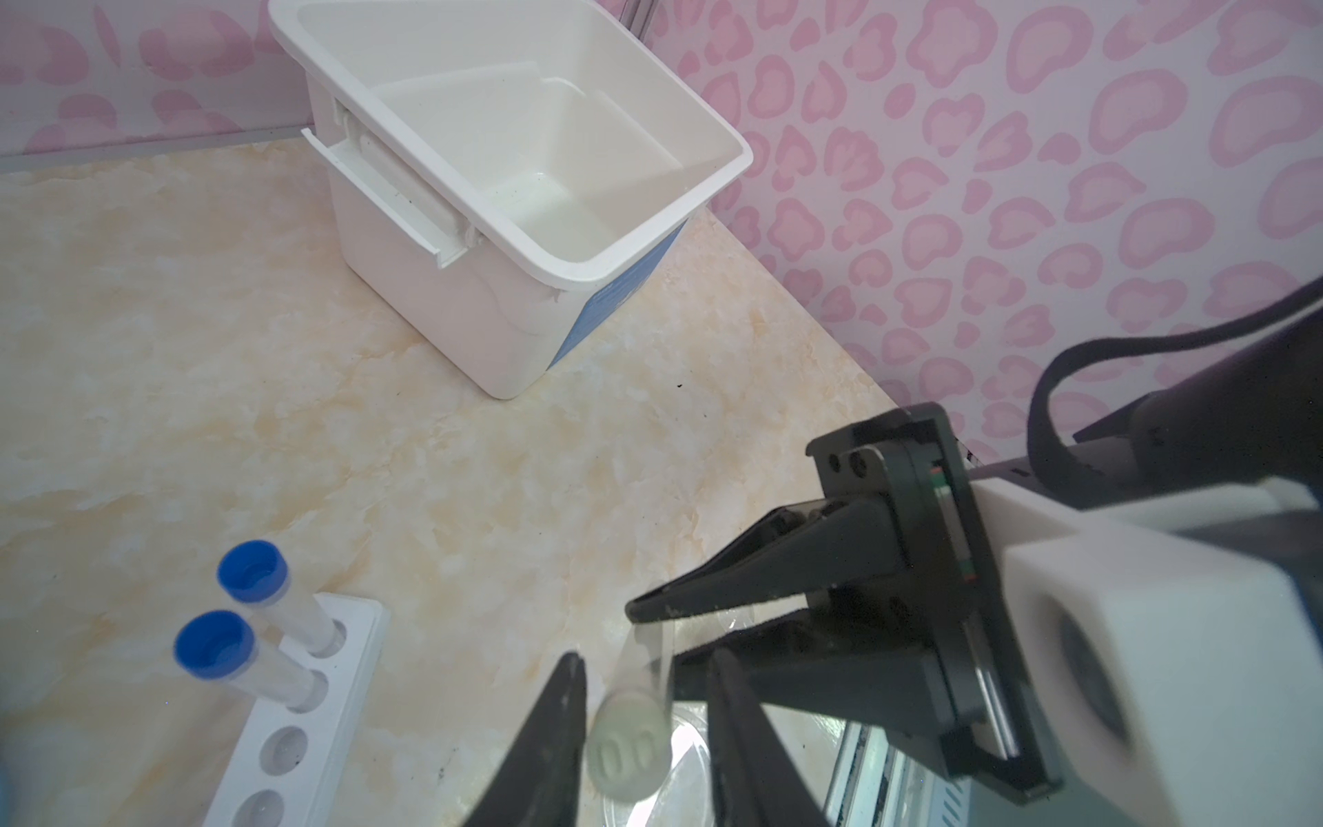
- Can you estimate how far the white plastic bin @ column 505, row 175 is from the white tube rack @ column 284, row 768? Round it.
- 20in
